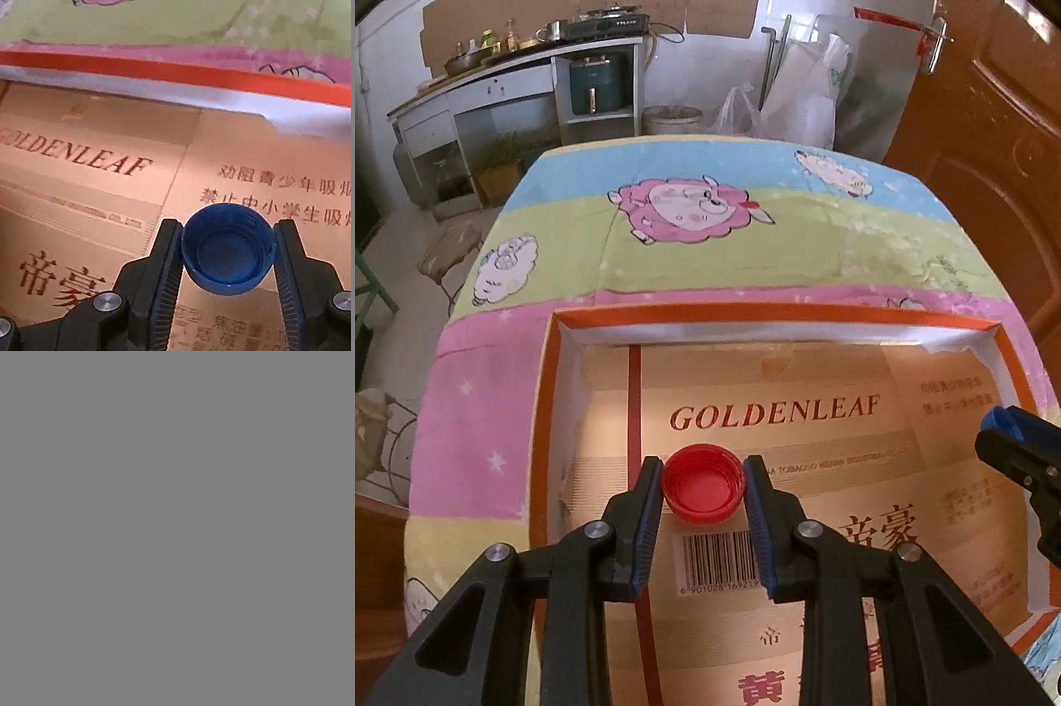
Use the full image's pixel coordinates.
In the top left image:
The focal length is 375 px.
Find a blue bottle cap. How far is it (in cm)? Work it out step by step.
Location: (229, 256)
Endpoints: (229, 202), (229, 296)
Size in the image = 296 - 202 = 94 px
True size ≈ 3.0 cm
Depth = focal length × true size / size in the image = 375 × 3.0 / 94 = 12.0 cm
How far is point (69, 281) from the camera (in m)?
0.15
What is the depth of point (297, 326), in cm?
7.1
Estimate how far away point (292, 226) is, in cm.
11.0
